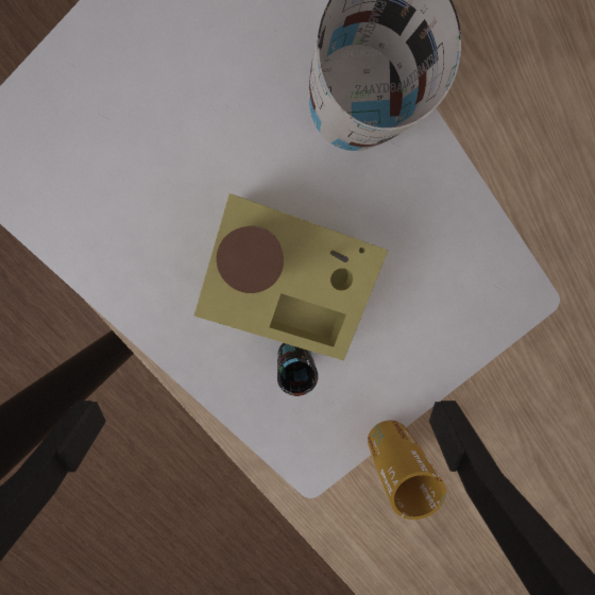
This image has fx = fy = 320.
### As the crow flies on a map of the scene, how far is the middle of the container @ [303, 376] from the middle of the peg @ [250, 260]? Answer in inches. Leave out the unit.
5.4

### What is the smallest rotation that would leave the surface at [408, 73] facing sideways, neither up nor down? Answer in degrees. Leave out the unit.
5

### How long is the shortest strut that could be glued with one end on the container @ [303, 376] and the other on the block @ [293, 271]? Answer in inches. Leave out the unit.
0.6

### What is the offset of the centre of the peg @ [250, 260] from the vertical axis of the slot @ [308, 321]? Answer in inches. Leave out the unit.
3.3

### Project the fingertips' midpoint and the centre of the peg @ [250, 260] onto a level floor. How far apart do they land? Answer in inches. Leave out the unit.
1.4

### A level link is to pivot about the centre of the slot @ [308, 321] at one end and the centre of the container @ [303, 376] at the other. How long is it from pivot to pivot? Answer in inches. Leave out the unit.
2.6

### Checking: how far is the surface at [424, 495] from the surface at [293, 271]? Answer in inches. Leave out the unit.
12.1

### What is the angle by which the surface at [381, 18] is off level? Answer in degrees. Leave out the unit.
87

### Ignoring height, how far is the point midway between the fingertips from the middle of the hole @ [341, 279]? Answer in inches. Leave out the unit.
2.7

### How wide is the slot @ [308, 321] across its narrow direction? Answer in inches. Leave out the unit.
1.4

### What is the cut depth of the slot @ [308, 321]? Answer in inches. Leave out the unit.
1.0

